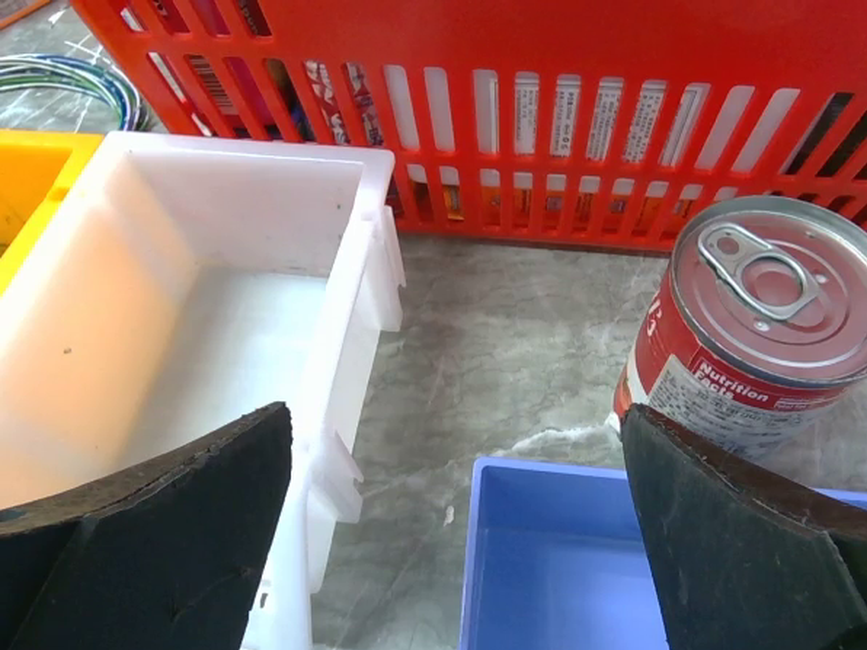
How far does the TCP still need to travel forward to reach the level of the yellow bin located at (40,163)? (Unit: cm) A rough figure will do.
The axial distance from the jaws to the yellow bin located at (40,163) is 13 cm.
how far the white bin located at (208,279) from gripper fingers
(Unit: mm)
From the end effector fingertips to the white bin located at (208,279) it is 196 mm.
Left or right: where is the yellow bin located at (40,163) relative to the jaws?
From the hand's current position, the yellow bin located at (40,163) is to the left.
